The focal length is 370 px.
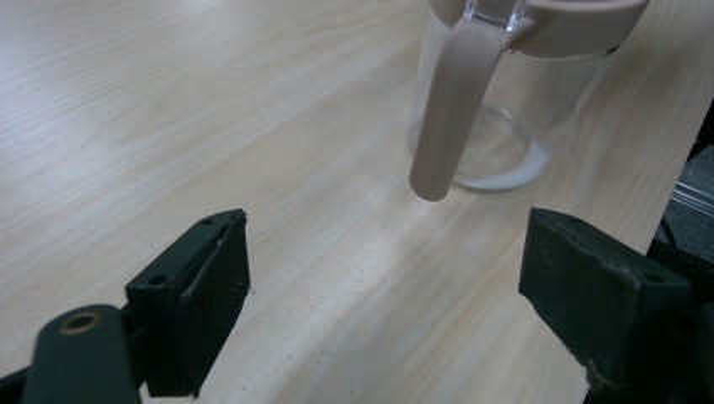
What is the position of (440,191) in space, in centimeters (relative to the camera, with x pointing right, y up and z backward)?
(3.4, 0.5, -15.0)

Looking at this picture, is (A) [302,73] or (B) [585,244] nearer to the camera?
(B) [585,244]

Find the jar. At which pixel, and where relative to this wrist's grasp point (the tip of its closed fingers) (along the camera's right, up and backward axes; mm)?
(495, 127), offset (51, 40, -46)

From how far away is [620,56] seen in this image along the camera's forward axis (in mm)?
284

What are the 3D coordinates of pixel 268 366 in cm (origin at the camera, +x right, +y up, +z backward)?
(-3.3, -6.0, -13.4)

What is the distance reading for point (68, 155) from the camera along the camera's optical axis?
0.637ft

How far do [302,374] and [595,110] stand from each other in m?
0.240

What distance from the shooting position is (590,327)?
0.243 feet

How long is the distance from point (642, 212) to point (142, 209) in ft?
0.819

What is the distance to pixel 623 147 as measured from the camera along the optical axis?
21.7 cm

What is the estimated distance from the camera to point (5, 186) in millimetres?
178

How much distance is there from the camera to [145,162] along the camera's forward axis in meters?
0.194

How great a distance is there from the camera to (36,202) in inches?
6.84

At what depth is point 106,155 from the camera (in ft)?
0.642

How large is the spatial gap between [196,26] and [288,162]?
0.573 ft

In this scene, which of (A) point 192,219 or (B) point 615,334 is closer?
(B) point 615,334

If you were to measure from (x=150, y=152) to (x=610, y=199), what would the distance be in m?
0.248

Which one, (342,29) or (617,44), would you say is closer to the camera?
(617,44)
